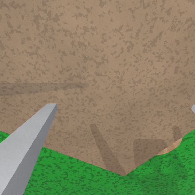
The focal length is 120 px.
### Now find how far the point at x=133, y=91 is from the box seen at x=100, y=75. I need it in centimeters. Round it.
That's roughly 4 cm.

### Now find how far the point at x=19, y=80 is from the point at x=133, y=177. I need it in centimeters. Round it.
That's roughly 35 cm.

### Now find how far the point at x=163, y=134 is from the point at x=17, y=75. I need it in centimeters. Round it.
That's roughly 18 cm.

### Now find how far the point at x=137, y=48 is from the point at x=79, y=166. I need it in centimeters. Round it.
That's roughly 29 cm.

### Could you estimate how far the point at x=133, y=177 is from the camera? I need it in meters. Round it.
0.33 m or so.

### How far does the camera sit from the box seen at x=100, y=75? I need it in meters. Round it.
Its depth is about 0.12 m.

